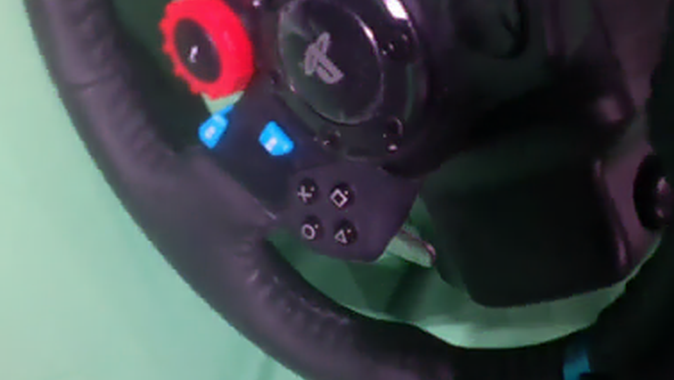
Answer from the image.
Input: I'd like the distance from the camera to point (452,257). I need it in centimetres.
Output: That's 32.7 centimeters.
Input: Distance between point (90,109) and point (279,116) please
I need it in centimetres.
Output: Looks like 8.4 centimeters.
Input: How far off is point (27,106) from point (213,182) (centimetres)?
Output: 14.4 centimeters
Input: How far back from the lens is point (213,182) (centimetres)?
Output: About 30.7 centimeters from the camera.
Input: distance camera point (279,116)
I need it in centimetres.
Output: 26.6 centimeters or so.
